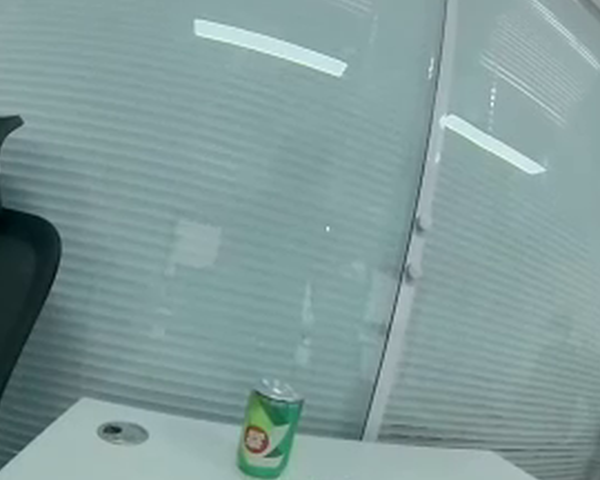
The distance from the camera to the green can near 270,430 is 329mm.
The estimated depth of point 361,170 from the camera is 641mm.
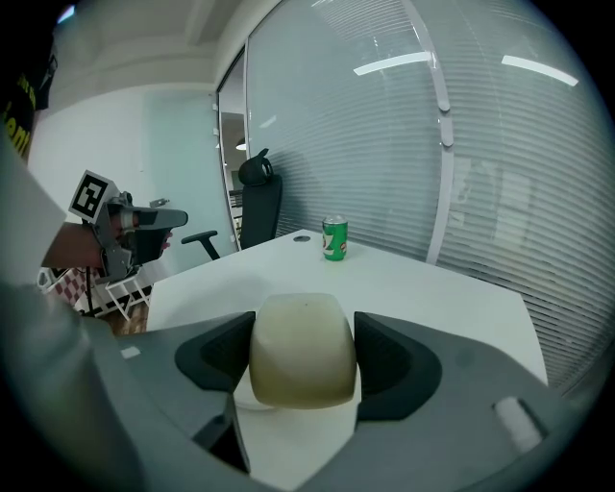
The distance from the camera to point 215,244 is 1732mm.
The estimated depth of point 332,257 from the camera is 376mm.
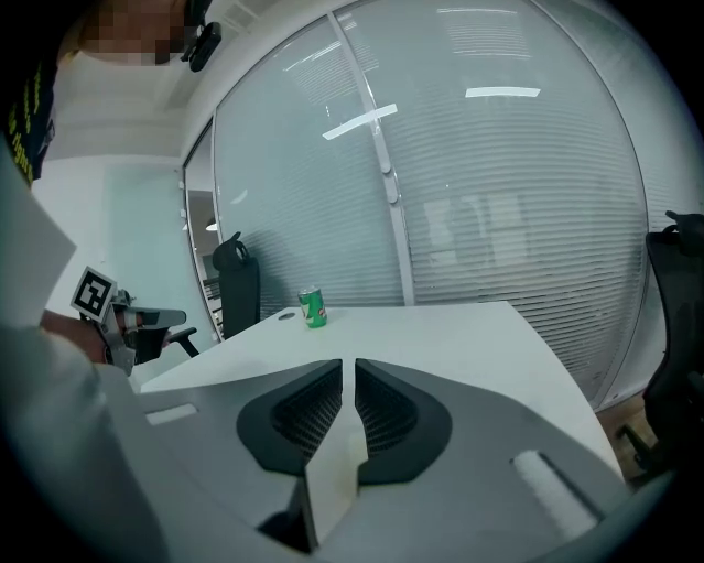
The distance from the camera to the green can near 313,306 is 438mm.
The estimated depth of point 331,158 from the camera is 517mm.
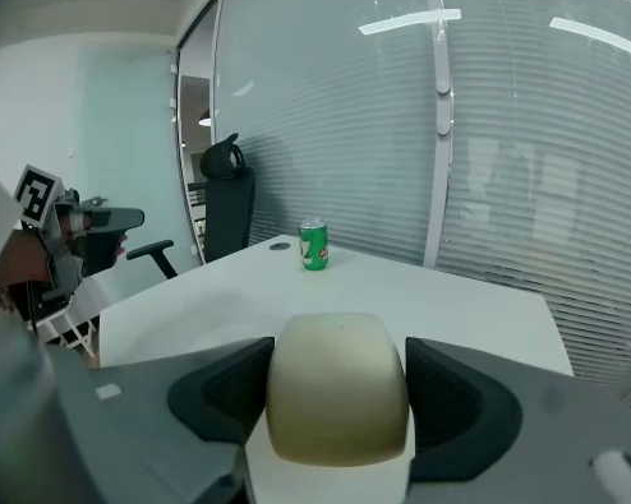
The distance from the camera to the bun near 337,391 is 61mm.
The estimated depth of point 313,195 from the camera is 648mm.
